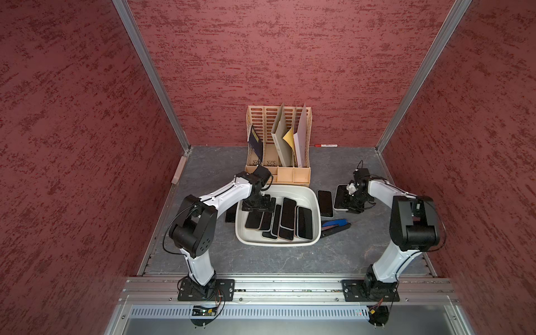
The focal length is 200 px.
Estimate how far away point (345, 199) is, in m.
0.874
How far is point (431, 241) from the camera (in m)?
0.495
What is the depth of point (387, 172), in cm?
119.3
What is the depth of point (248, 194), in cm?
65.0
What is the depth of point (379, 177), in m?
0.743
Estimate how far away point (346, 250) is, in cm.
85.7
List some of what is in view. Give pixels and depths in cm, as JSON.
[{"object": "beige plastic file organizer", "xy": [279, 173], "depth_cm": 104.3}]
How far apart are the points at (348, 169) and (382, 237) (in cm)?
39.6
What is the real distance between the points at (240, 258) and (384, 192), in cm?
60.2
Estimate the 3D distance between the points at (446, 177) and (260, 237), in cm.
79.0
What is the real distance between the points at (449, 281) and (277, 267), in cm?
66.8
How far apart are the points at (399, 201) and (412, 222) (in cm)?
5.6
